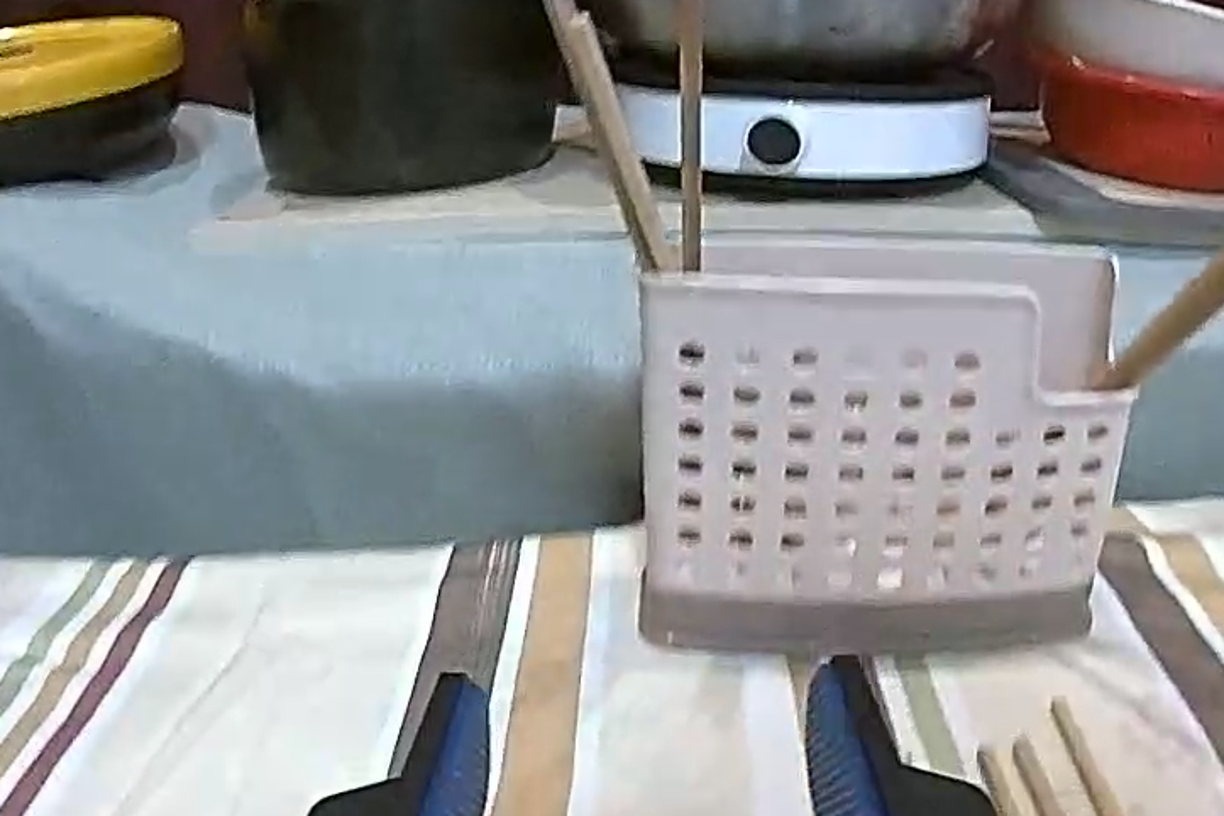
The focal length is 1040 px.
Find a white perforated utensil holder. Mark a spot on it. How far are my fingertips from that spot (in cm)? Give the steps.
Where the fingertips would meet: pixel (643, 710), depth ≈ 13.1 cm
White perforated utensil holder: pixel (881, 444), depth ≈ 35.6 cm
Ahead = object depth − fingertip depth = 35.6 − 13.1 = 22.5 cm
Right of the fingertips ≈ 8.2 cm
Down from the fingertips ≈ -3.3 cm
Total distance = √(ahead² + right² + down²) = √(22.5² + 8.2² + (-3.3)²) = 24.2 cm
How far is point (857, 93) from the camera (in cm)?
54.7
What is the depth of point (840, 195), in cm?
59.7
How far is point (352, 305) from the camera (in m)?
0.538
